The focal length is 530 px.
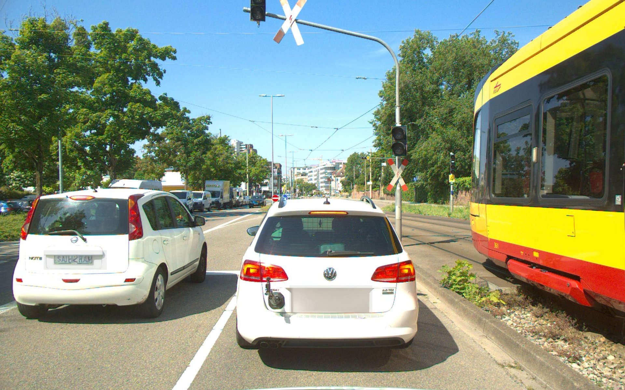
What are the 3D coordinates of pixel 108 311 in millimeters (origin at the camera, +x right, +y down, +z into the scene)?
(-2671, 1453, 6712)

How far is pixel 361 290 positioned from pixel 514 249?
3859 millimetres

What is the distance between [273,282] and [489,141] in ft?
17.4

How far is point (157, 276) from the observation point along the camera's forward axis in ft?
20.6

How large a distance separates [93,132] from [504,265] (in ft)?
104

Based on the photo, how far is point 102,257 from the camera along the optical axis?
5.71 metres

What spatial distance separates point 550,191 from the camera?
20.6 ft

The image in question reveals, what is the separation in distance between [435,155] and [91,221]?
4771 centimetres

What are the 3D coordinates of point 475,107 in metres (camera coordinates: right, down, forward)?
(2.79, -1.43, 9.30)

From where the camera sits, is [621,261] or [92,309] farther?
[92,309]

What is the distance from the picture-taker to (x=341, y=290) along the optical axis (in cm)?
442

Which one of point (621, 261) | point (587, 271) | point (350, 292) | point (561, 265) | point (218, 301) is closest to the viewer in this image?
point (350, 292)

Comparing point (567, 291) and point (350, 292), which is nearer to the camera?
point (350, 292)

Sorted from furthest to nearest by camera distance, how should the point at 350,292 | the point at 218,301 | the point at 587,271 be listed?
the point at 218,301 > the point at 587,271 > the point at 350,292

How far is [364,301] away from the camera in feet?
14.2

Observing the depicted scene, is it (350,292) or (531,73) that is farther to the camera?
(531,73)

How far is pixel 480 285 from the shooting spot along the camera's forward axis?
306 inches

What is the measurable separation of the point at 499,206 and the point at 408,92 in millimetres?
48112

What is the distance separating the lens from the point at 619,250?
4.92m

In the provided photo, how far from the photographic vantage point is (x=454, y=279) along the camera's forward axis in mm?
7702

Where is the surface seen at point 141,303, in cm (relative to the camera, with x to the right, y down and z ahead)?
(-201, 121, 597)

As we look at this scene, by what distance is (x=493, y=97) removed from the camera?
8.34m

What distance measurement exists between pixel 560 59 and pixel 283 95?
4366 centimetres
